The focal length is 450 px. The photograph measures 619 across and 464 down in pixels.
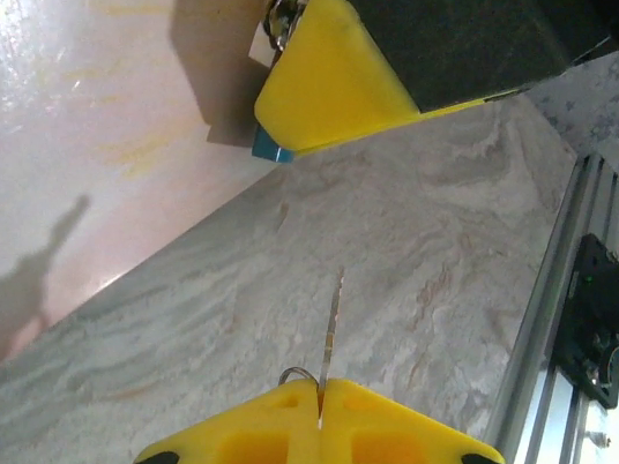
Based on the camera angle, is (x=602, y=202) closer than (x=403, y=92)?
No

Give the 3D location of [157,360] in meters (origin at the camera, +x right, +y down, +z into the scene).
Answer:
(-0.071, 0.060, 0.212)

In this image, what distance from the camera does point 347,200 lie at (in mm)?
330

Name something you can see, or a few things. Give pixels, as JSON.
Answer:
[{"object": "key", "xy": [333, 327]}]

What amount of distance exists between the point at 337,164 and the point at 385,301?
109 mm

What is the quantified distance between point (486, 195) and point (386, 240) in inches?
6.23

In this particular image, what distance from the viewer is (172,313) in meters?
0.23

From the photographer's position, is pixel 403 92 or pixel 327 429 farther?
pixel 403 92

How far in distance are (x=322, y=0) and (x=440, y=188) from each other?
0.32 meters

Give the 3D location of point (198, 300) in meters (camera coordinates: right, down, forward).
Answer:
(-0.058, 0.036, 0.236)

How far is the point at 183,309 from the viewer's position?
0.23 metres

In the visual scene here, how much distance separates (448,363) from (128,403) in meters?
0.21

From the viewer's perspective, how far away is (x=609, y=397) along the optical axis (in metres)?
0.38

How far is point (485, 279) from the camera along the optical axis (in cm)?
37.2

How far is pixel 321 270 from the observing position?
28.8 centimetres

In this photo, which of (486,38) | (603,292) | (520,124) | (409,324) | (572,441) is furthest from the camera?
(520,124)

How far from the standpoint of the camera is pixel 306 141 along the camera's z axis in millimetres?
116

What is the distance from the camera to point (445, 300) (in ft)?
1.10
